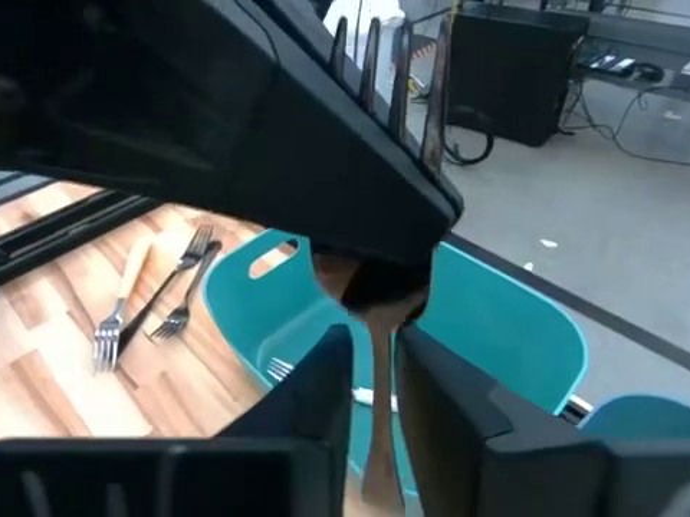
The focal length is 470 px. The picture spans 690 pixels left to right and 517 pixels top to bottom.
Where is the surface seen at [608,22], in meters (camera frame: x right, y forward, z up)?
(1.182, 2.112, 1.061)

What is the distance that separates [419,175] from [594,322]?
170.9 centimetres

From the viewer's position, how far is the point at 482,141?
2339 millimetres

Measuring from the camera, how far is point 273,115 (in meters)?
0.075

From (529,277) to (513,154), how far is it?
0.883 metres

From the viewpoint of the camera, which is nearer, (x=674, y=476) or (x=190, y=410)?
(x=674, y=476)

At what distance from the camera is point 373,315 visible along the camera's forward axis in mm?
108

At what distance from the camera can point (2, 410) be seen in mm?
431

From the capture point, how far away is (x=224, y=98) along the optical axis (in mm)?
74

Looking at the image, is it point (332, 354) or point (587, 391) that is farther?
point (587, 391)

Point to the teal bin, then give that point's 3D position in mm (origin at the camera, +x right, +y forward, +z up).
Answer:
[508,338], at (138, 397, -68)

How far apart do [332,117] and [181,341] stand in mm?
461

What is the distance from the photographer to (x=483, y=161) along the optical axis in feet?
7.577

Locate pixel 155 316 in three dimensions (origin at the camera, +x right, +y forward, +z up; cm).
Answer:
(-21.1, 51.3, -6.5)

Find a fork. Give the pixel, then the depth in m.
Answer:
[383, 358], 0.113 m

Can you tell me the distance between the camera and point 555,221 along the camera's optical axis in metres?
1.964

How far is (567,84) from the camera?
7.394 feet

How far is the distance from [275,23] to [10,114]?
0.154 ft

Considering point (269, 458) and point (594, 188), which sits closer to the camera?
point (269, 458)
